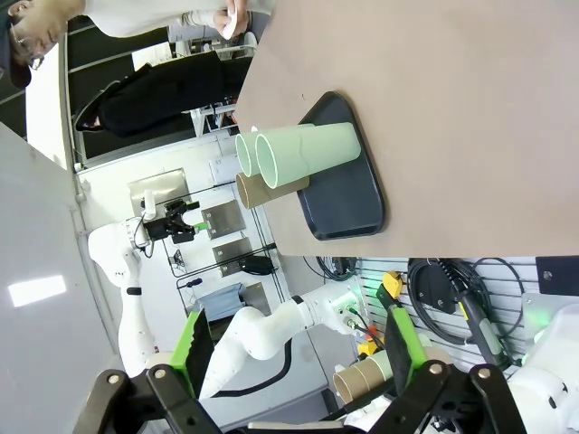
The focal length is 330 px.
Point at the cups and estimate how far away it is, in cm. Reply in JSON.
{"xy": [308, 154], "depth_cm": 48.5}
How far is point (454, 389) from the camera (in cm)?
9.0
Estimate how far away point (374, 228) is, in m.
0.546
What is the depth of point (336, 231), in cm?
71.3
